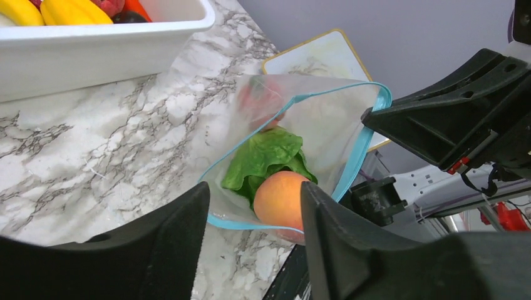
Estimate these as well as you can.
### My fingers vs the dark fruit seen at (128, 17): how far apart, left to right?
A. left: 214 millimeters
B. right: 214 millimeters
A

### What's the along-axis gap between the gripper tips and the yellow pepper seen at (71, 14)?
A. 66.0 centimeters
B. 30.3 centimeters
B

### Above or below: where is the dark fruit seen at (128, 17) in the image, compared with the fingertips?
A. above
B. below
A

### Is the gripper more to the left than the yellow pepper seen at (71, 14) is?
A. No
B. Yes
A

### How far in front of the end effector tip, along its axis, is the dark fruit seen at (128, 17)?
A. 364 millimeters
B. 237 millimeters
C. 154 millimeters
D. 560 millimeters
A

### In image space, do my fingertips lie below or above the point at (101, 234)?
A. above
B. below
A

